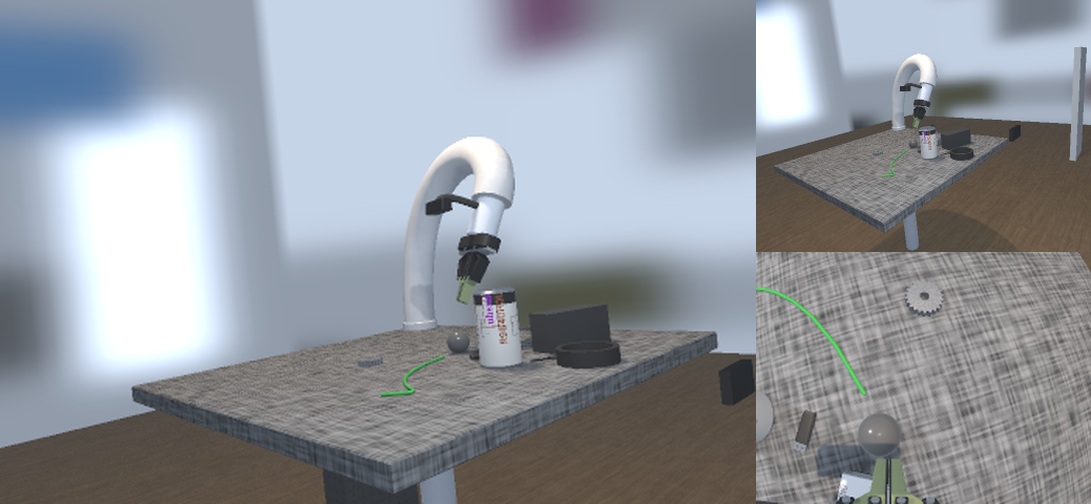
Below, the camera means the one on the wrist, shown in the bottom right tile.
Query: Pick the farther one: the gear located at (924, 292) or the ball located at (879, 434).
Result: the gear
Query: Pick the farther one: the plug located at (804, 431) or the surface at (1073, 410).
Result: the surface at (1073, 410)
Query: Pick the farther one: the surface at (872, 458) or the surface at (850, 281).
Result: the surface at (850, 281)
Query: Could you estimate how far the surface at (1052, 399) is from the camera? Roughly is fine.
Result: 11 inches
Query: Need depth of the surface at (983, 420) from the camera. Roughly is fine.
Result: 10 inches
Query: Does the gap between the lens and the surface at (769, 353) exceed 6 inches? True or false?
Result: true
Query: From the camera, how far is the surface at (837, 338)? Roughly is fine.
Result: 11 inches
